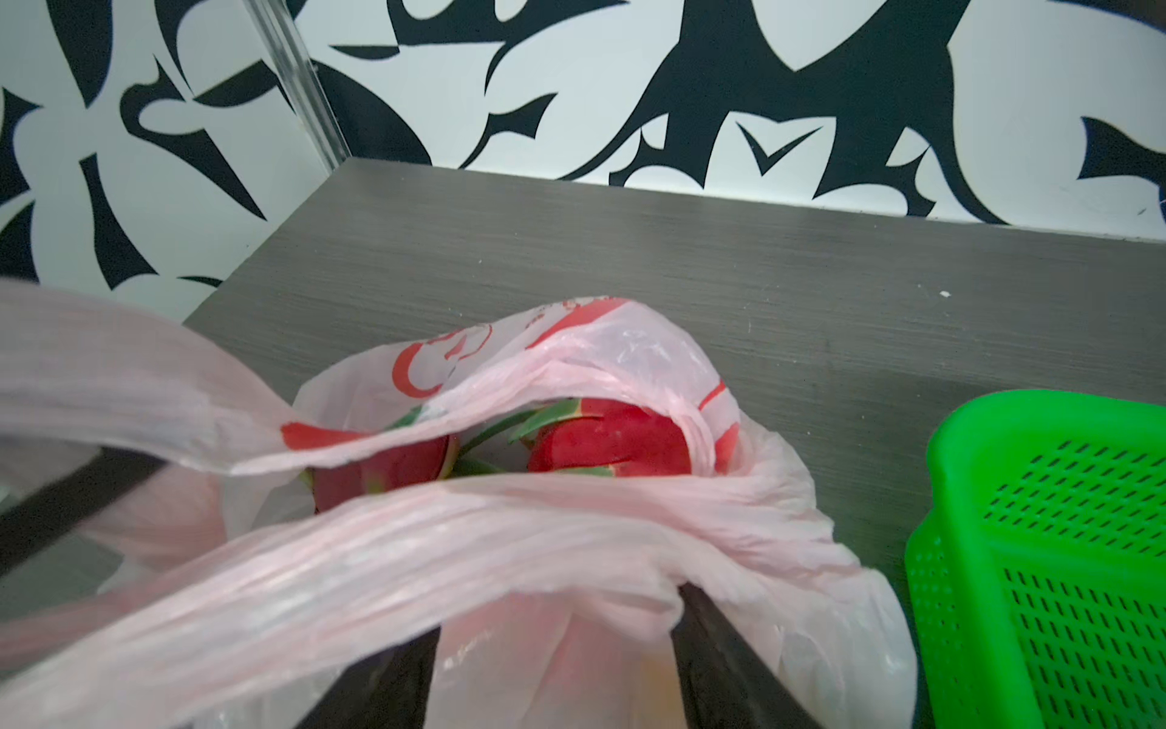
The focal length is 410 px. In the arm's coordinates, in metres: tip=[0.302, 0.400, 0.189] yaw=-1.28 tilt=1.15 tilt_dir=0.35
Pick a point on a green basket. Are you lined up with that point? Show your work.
Green basket: at (1038, 542)
Spot straight below the gripper: (603, 670)
Error right in the image ≈ 0.255 m
Error up in the image ≈ 0.057 m
Image right, in the arm's axes = (cos(yaw), sin(yaw)) = (cos(-1.28), sin(-1.28)) = (0.287, -0.958)
Image up, in the arm's axes = (-sin(yaw), cos(yaw)) = (0.958, 0.287)
Move = error right × image right + error up × image up = 0.255 × (0.287, -0.958) + 0.057 × (0.958, 0.287) = (0.128, -0.228) m
New position = tip + move = (0.302, 0.400) + (0.128, -0.228) = (0.430, 0.172) m
Length of the move = √(0.128² + (-0.228)²) = 0.261 m
Lined up (within 0.02 m)? 0.261 ≥ 0.02, so no
